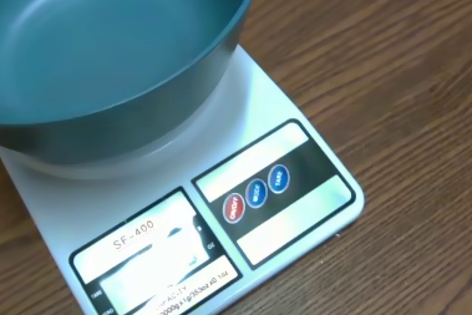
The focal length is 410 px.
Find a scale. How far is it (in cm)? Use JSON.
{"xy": [173, 223], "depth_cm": 20.4}
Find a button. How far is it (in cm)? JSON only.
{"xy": [234, 202], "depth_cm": 20.7}
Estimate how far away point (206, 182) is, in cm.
21.0
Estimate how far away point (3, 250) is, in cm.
22.6
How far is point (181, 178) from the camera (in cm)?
21.1
